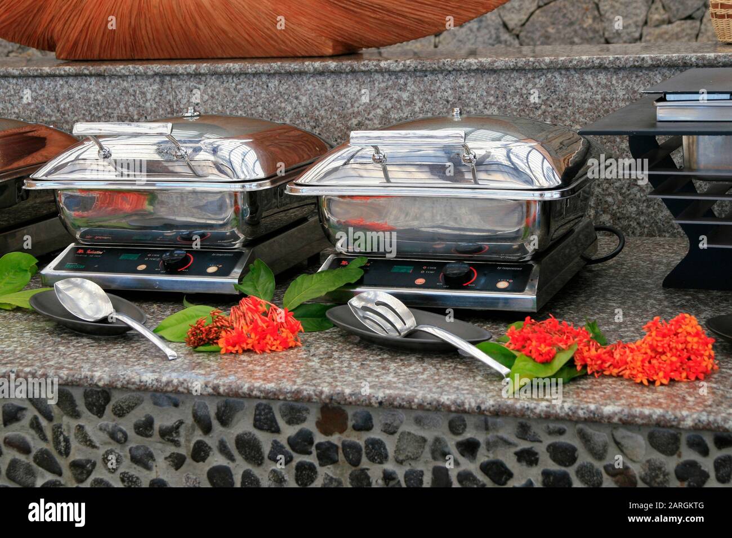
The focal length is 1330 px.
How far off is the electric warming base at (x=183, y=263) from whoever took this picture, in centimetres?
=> 219.8 centimetres.
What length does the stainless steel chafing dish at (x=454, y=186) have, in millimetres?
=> 464 millimetres.
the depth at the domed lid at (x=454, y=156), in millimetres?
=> 2019 millimetres.
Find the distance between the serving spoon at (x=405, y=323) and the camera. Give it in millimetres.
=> 1944 millimetres.
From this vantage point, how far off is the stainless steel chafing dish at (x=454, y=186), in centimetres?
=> 201.7 centimetres.
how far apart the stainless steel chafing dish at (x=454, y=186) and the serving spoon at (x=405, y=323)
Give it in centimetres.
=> 23.0 centimetres.
